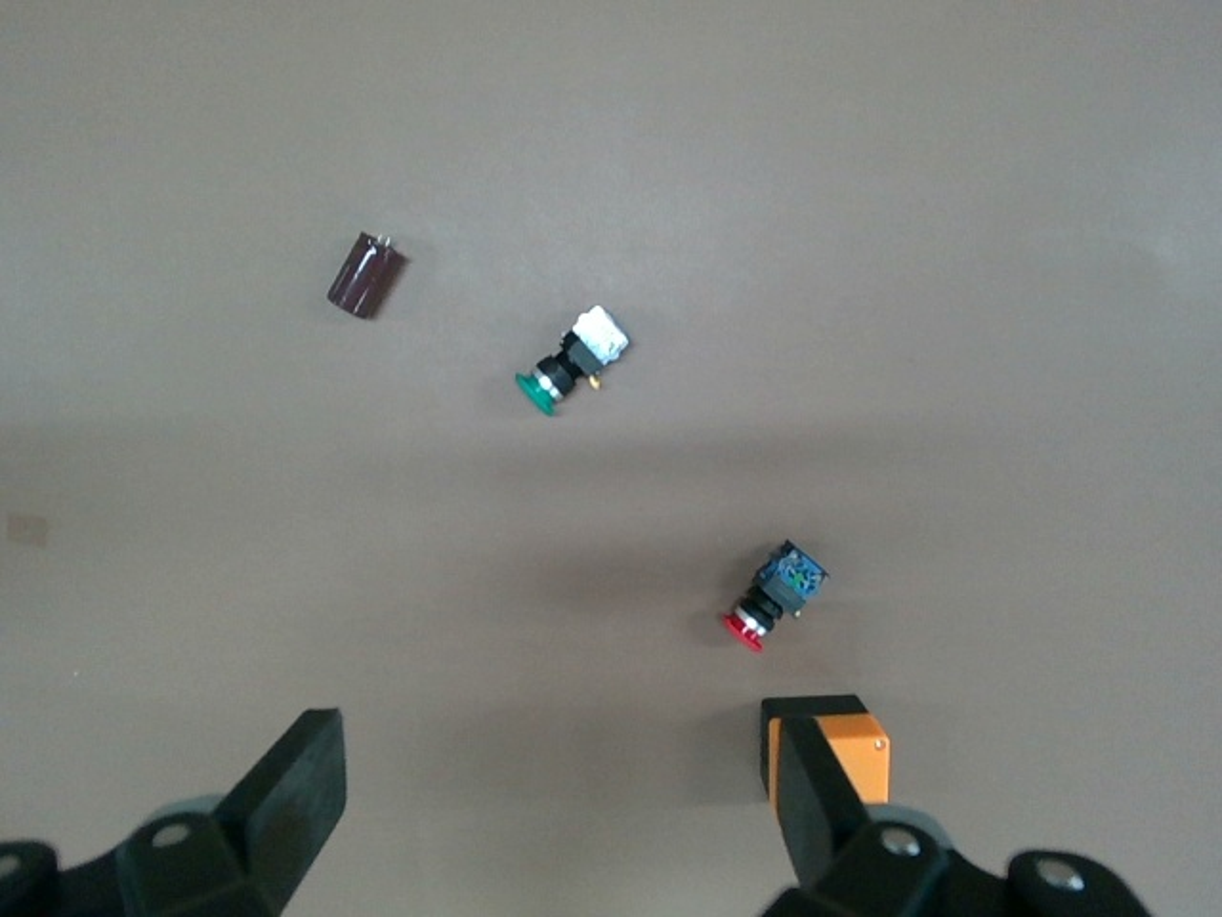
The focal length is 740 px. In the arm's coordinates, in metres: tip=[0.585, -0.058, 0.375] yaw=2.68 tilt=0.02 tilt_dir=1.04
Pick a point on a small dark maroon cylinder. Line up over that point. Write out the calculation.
Small dark maroon cylinder: at (371, 268)
Where the gripper would land: (596, 473)
Error right in the picture: about -0.146 m
Error up in the picture: about 0.144 m
Picture right, in the arm's axes = (cos(yaw), sin(yaw)) = (cos(2.68), sin(2.68)) = (-0.895, 0.445)
Picture up, in the arm's axes = (-sin(yaw), cos(yaw)) = (-0.445, -0.895)
Move = error right * picture right + error up * picture up = -0.146 * (-0.895, 0.445) + 0.144 * (-0.445, -0.895) = (0.067, -0.194) m
Target = tip + move = (0.585, -0.058) + (0.067, -0.194) = (0.652, -0.252) m
Length of the move = sqrt(0.067^2 + (-0.194)^2) = 0.205 m
Lined up to begin with (within 0.02 m)? 0.205 >= 0.02, so no
